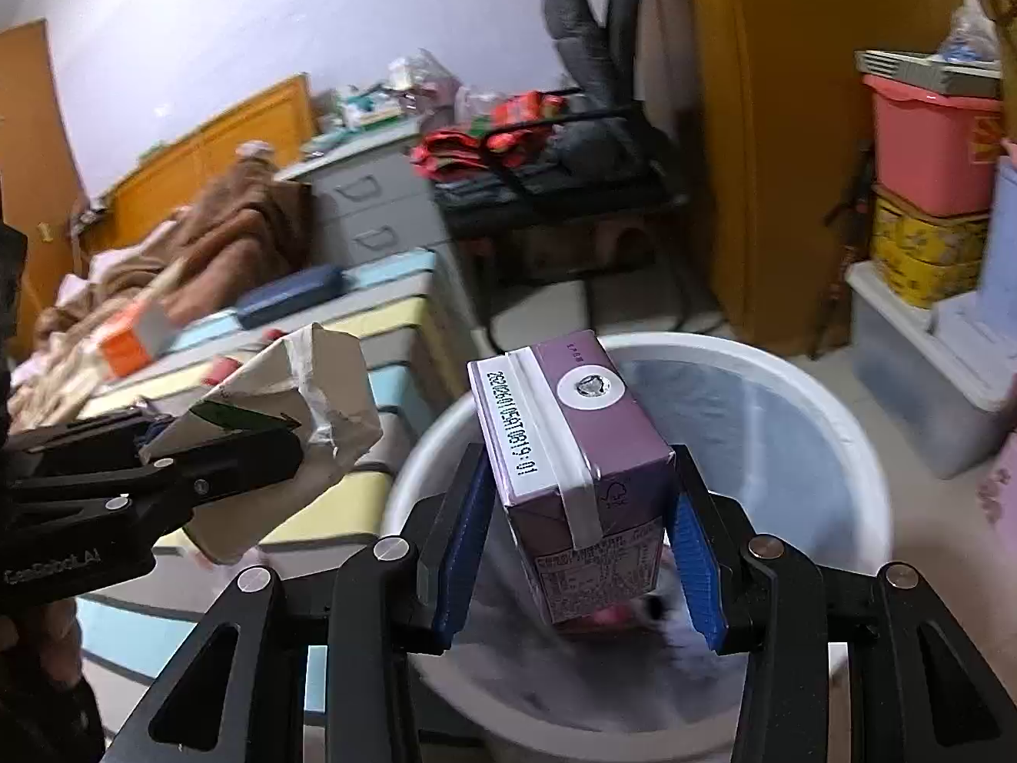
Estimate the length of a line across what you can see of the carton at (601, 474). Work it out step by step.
Real size ≈ 3.5 cm
Opposite edges: (501, 504), (672, 453)
Apparent size = √((672 - 501)² + (504 - 453)²) = 178 px
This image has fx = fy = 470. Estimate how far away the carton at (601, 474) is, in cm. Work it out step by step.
Distance = focal length × real size / apparent size = 470 × 3.5 / 178 = 9.2 cm
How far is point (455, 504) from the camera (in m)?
0.089
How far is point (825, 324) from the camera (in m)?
0.895
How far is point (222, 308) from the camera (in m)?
0.735
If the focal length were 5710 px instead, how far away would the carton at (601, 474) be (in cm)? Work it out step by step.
Distance = focal length × real size / apparent size = 5710 × 3.5 / 178 = 112.3 cm
